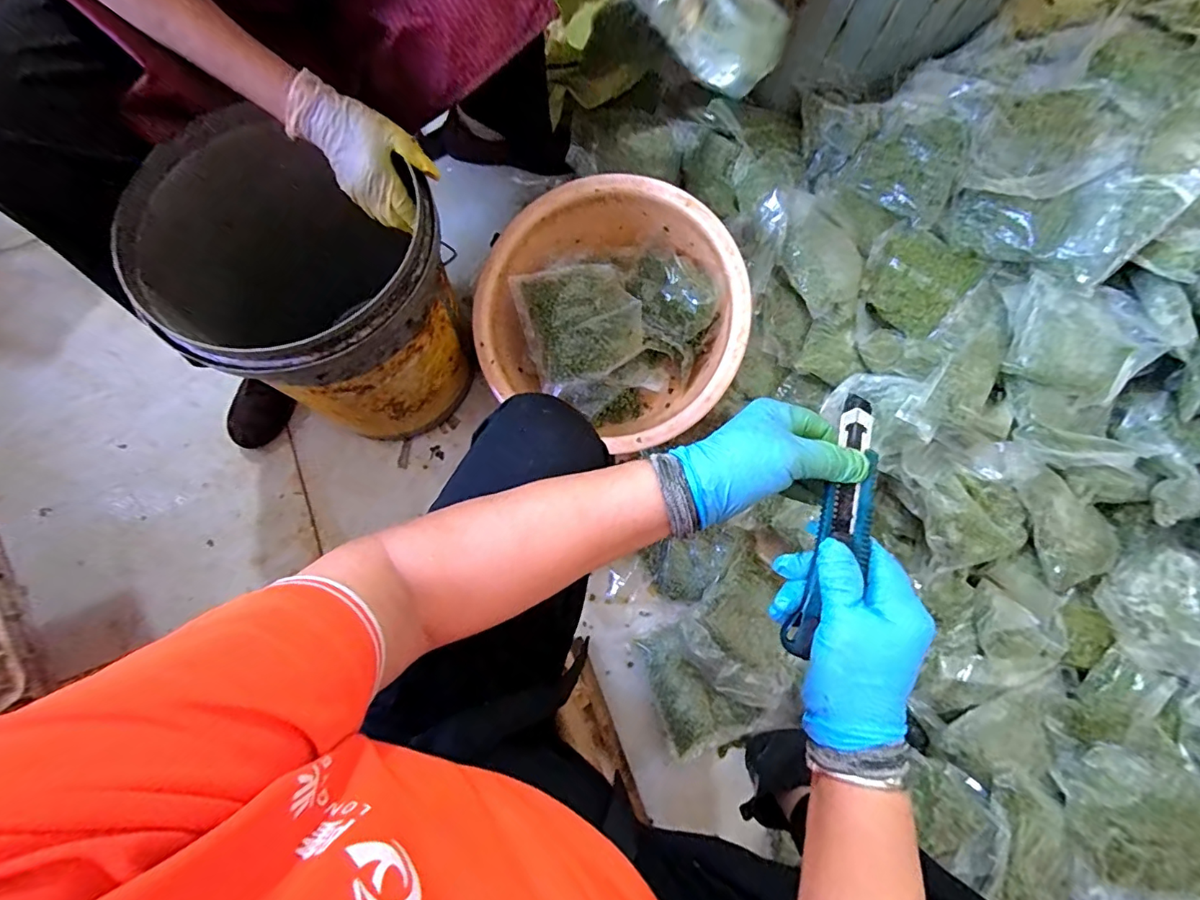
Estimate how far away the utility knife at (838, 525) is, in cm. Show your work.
Edges: (871, 406), (801, 659)
Physical span parallel to the image plane ≈ 17.3 cm
Apparent span = √((871 - 801)² + (659 - 406)²) = 263 px
Focal length ≈ 510 px
Distance from the camera = focal length × physical span / apparent span = 510 × 17.3 / 263 = 33.5 cm
